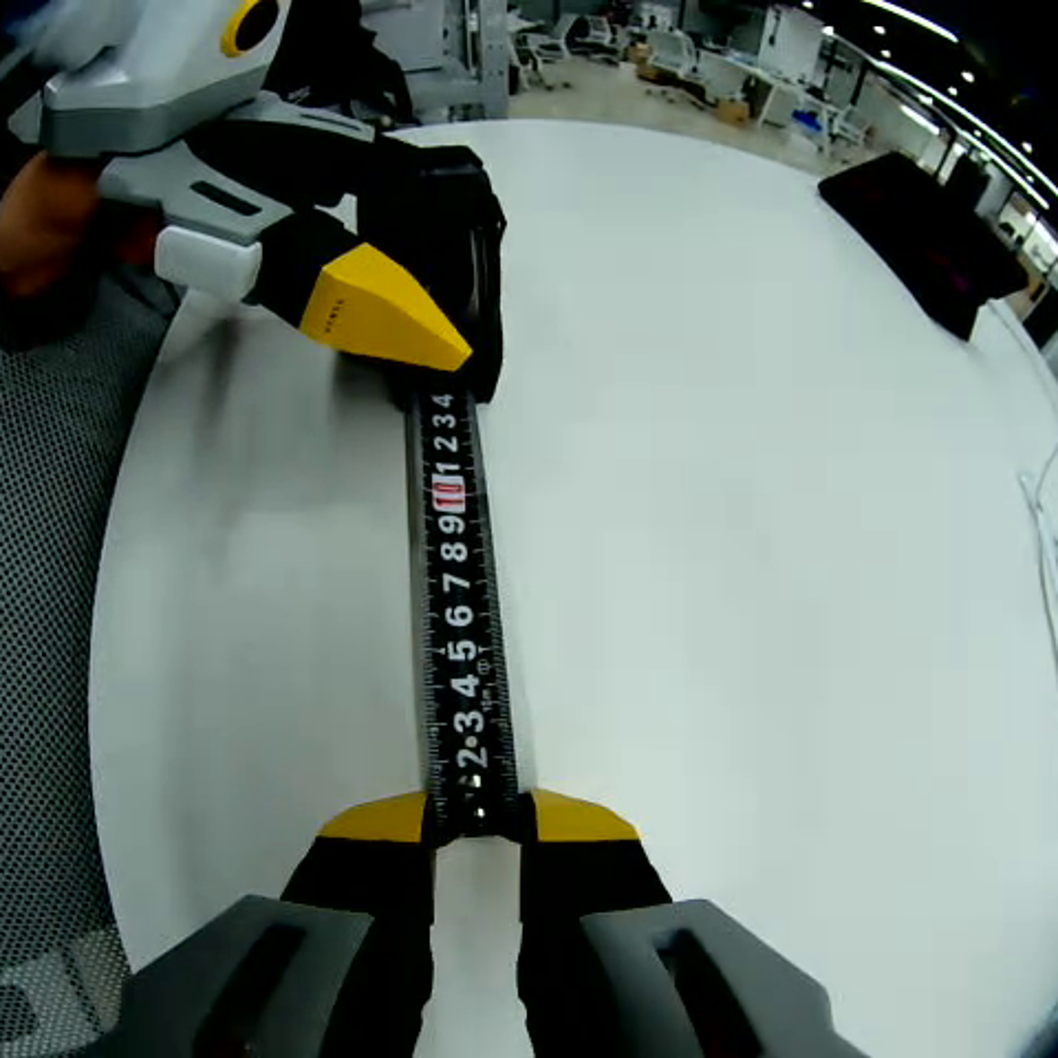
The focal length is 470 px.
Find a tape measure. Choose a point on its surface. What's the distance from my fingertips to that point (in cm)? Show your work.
Where the fingertips would meet: at (491, 773), depth ≈ 12.5 cm
Tape measure: at (470, 765), depth ≈ 10.7 cm
Ahead = object depth - fingertip depth = 10.7 - 12.5 = -1.8 cm
Right of the fingertips ≈ -0.6 cm
Down from the fingertips ≈ -1.1 cm
Distance = √(ahead² + right² + down²) = √((-1.8)² + (-0.6)² + (-1.1)²) = 2.2 cm
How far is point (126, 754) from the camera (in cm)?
13.0
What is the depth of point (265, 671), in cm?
14.2
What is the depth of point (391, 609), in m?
0.147
